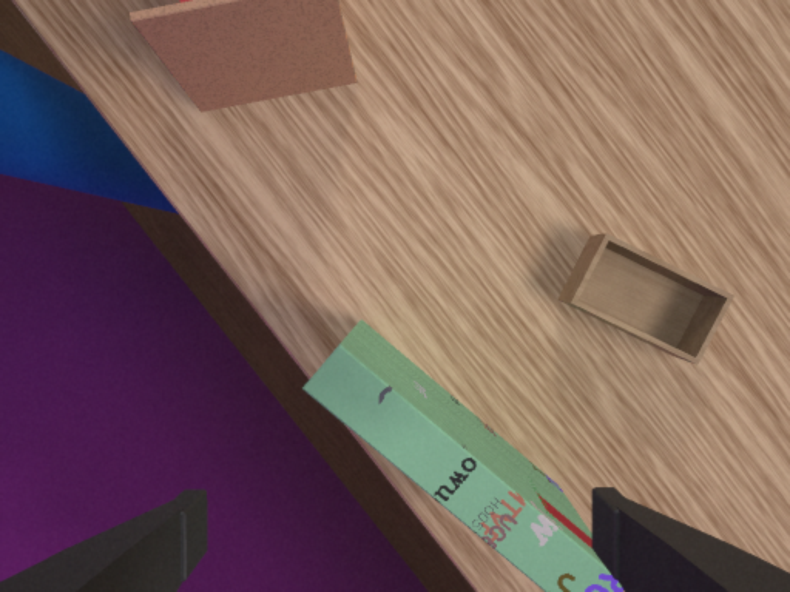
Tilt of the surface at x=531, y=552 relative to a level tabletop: 0°
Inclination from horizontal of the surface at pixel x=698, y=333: 89°
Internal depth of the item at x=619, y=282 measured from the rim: 0.022 m
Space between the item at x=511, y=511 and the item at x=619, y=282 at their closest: 0.077 m
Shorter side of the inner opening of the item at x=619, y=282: 0.034 m
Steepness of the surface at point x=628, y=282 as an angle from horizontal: 0°
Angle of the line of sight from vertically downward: 3°
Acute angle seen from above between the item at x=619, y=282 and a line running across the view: 26°
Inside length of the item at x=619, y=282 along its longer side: 0.066 m
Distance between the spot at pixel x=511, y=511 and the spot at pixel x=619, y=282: 0.147 m
